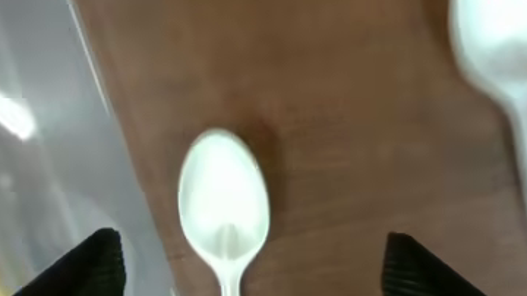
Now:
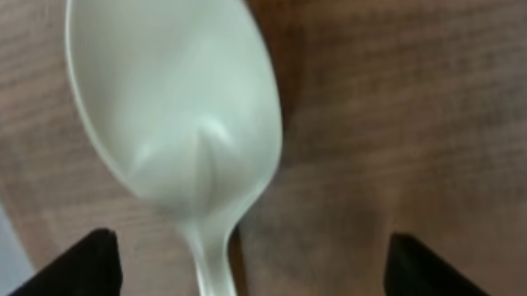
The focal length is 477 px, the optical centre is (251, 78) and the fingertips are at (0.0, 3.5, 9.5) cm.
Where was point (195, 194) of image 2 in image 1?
[225, 250]
